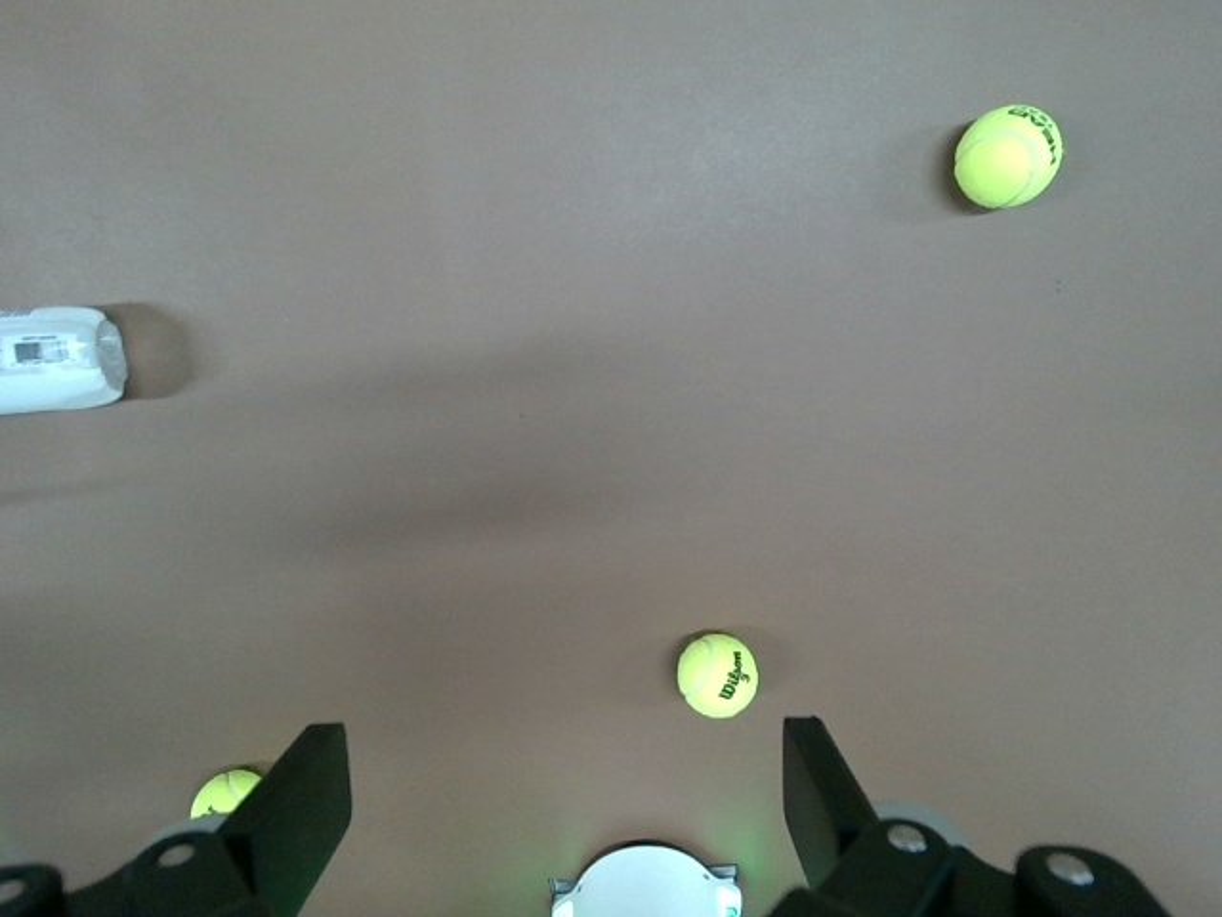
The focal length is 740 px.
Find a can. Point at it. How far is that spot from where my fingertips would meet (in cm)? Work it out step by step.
Where the fingertips would meet: at (567, 730), depth ≈ 16.4 cm
Can: at (56, 358), depth ≈ 52.3 cm
Ahead = object depth − fingertip depth = 52.3 − 16.4 = 35.9 cm
Right of the fingertips ≈ -38.9 cm
Down from the fingertips ≈ -13.4 cm
Straight-line distance = √(ahead² + right² + down²) = √(35.9² + (-38.9)² + (-13.4)²) = 54.6 cm
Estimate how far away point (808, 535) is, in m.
0.63
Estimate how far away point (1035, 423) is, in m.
0.60
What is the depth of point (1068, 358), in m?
0.58
